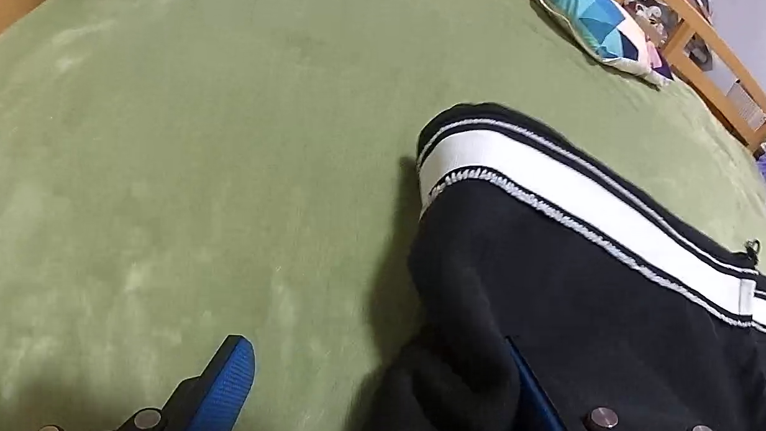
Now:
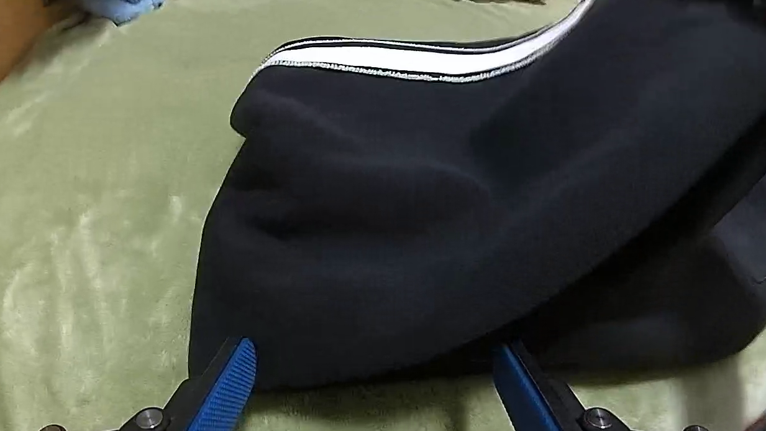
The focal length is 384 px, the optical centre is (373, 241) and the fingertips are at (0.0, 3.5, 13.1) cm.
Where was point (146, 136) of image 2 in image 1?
[236, 139]
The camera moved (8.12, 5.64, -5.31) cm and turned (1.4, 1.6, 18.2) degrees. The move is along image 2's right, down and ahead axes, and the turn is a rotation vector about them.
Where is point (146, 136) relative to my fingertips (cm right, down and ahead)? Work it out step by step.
In image 1: (236, 139)
Lens distortion: too large to triangulate
Estimated depth ≈ 22.4 cm
Right of the camera ≈ -15.7 cm
Down from the camera ≈ -7.3 cm
Offset = (right, down, depth) − fingertips = (-15.7, -7.3, 22.4) − (0.0, 3.5, 13.1) = (-15.7, -10.8, 9.3) cm
Between the fingers? no
